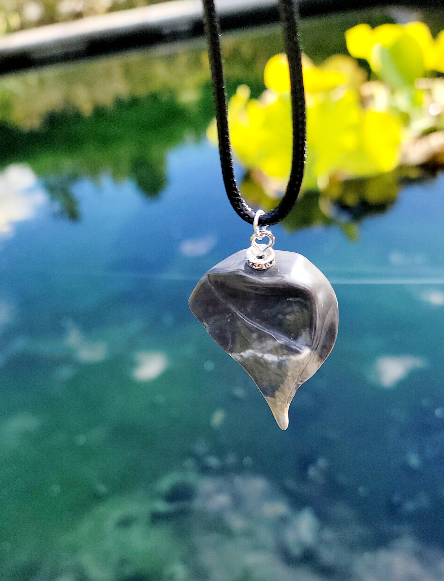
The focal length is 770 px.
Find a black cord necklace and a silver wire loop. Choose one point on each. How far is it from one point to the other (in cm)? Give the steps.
Black cord necklace: pixel (266, 279), depth ≈ 12.7 cm
Silver wire loop: pixel (260, 250), depth ≈ 12.9 cm
Difference across the image ≈ 0.5 cm
Depth difference = 12.9 − 12.7 = 0.2 cm
Distance = √(difference across the image² + depth difference²) = √(0.5² + 0.2²) = 0.5 cm
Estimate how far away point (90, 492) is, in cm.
15.1
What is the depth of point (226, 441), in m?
0.156
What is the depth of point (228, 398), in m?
0.165
